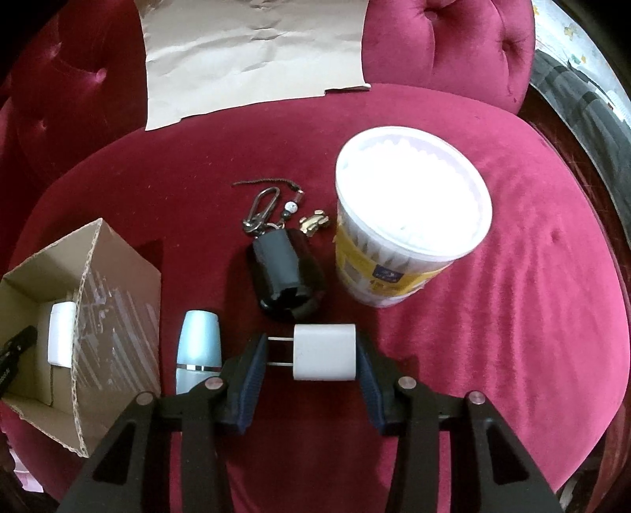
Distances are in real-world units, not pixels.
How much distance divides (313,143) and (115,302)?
198 millimetres

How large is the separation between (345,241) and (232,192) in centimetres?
12.2

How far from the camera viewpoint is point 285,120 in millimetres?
217

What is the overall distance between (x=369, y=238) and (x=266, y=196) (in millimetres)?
121

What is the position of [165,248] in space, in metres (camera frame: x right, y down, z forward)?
(-0.111, -0.019, 0.161)

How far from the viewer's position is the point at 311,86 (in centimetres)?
24.2

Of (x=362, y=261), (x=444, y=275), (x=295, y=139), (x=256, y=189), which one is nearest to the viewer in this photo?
(x=362, y=261)

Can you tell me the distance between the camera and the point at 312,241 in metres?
0.16

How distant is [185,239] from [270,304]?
9.5 centimetres

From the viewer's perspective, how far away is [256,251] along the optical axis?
12.3 cm

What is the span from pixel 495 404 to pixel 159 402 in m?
0.19

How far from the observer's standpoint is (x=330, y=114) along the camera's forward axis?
21.9 centimetres

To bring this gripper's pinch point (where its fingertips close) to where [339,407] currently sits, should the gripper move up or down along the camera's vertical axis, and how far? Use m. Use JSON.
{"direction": "down", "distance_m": 0.037}

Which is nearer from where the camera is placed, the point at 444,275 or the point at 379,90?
the point at 444,275

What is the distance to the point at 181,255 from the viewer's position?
15.8 cm

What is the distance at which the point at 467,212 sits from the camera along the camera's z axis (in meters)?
0.07

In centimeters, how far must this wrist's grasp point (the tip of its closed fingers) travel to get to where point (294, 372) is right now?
2.7

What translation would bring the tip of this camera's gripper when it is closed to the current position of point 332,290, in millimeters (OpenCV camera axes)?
(12, -26, 17)

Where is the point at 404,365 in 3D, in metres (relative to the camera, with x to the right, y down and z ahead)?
(0.054, 0.053, 0.127)

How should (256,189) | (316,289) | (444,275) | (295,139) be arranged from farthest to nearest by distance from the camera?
(295,139) > (256,189) > (444,275) > (316,289)

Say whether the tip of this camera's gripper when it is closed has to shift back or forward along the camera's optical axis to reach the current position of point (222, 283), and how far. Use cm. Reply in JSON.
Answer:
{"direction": "forward", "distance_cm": 2.0}

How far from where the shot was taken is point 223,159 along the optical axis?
7.70 inches

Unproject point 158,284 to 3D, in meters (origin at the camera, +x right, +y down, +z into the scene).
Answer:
(-0.108, 0.008, 0.147)

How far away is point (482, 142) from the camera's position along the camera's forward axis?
8.14 inches

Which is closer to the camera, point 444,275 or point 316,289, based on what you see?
point 316,289

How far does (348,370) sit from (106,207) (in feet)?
0.91
